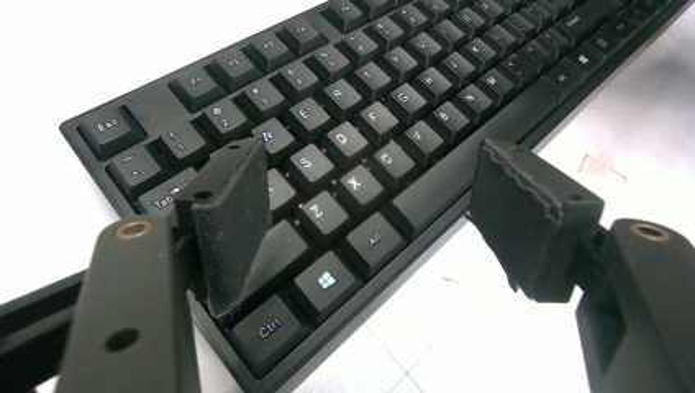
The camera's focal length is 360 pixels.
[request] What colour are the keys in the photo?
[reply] The keys are black.
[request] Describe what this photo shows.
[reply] A computer keyboard lies diagonally across a pale surface, seen close up from above. Two dark gripper fingers with padded tips reach in from the left and right edges of the view.
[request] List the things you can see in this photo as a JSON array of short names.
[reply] ["keyboard", "gripper fingers", "pale surface"]
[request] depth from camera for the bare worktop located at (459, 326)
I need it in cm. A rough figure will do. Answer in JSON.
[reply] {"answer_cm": 14}
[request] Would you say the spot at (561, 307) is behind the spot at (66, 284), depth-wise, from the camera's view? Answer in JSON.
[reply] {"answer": true}
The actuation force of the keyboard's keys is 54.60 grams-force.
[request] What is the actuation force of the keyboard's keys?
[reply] The actuation force of the keys is 54.60 grams-force.
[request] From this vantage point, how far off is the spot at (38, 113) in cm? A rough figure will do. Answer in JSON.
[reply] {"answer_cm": 16}
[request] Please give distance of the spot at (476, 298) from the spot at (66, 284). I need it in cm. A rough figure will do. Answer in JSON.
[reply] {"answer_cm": 13}
